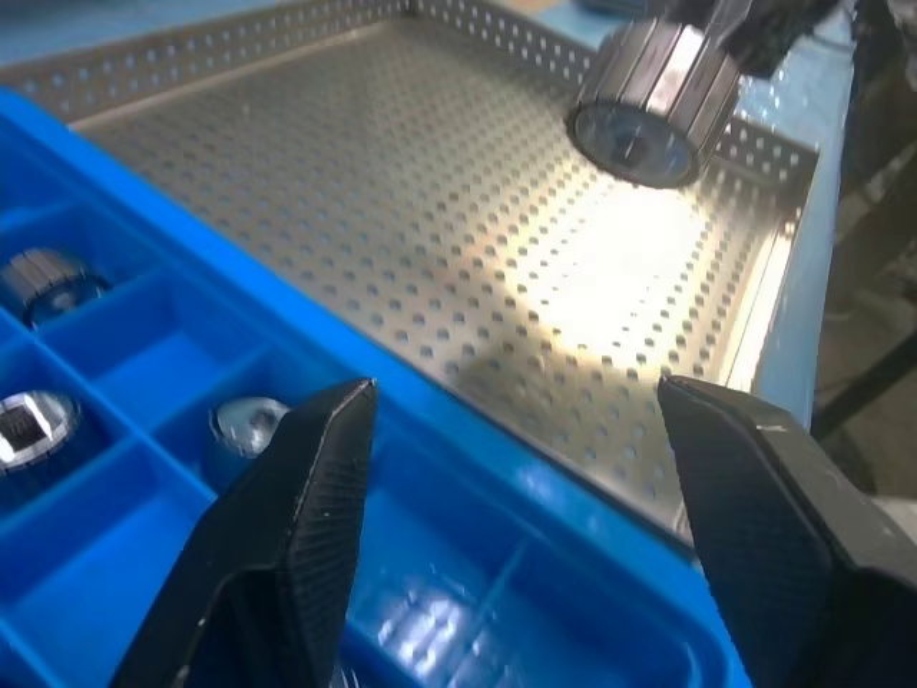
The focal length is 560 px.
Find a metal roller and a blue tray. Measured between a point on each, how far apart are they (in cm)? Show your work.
Metal roller: at (654, 106), depth ≈ 14.5 cm
Blue tray: at (520, 595), depth ≈ 18.3 cm
Offset across the image ≈ 14.7 cm
Depth offset = 18.3 - 14.5 = 3.8 cm
Total distance = sqrt(offset across the image^2 + depth offset^2) = sqrt(14.7^2 + 3.8^2) = 15.2 cm
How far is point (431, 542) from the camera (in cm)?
19.3
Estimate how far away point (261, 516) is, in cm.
6.6
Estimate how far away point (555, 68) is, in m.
0.51
